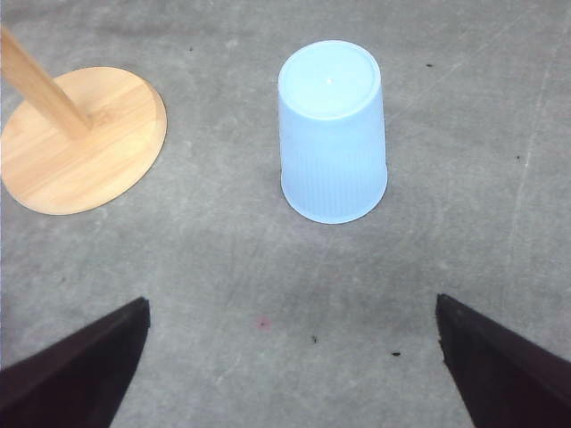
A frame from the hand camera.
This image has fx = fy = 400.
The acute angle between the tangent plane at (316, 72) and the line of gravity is 88°.
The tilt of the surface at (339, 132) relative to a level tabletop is 80°.
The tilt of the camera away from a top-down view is 26°.
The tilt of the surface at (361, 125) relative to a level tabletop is 82°.
